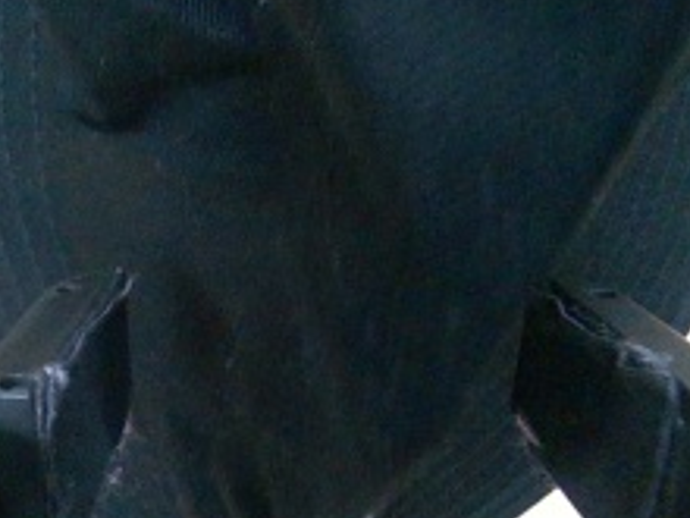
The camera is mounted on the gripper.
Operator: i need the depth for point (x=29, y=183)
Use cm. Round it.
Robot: It's roughly 16 cm from the lens.
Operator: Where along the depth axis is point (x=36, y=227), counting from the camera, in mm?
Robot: Estimated at 159 mm.
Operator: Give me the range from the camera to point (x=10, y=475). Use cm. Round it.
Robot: About 7 cm from the camera.
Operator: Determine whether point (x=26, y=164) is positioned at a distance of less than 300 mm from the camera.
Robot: yes
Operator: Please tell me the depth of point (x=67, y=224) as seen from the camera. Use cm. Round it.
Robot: I'd estimate 16 cm.
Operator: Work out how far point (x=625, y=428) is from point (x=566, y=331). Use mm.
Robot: They're about 15 mm apart.
